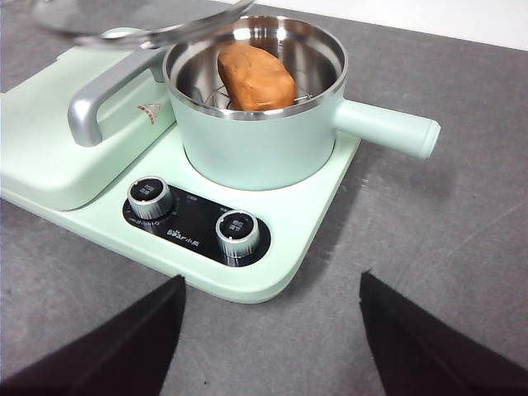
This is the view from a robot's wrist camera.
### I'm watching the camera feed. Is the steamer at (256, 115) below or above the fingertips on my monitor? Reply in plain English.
In the image, the steamer at (256, 115) is above the fingertips.

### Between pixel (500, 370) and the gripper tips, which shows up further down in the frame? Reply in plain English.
In the frame, pixel (500, 370) appears further down.

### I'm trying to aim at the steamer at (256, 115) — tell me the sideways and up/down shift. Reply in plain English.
Adjust 0.011 m to the left and 0.029 m up.

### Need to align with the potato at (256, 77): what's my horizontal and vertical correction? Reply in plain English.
You'd go 0.012 m to the left and 0.053 m up.

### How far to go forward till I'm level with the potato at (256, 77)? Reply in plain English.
Around 0.224 m forward.

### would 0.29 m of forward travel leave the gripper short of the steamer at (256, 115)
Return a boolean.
False

